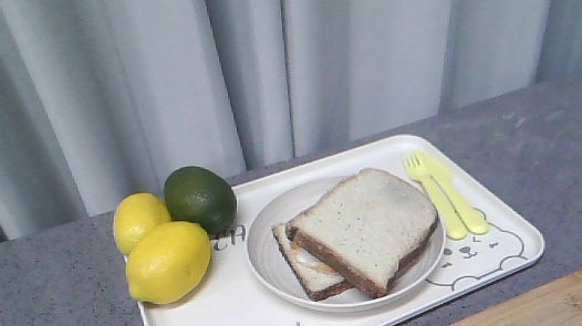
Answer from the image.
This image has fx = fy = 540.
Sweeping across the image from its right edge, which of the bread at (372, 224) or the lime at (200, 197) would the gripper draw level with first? the bread
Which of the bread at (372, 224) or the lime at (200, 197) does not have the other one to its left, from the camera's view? the lime
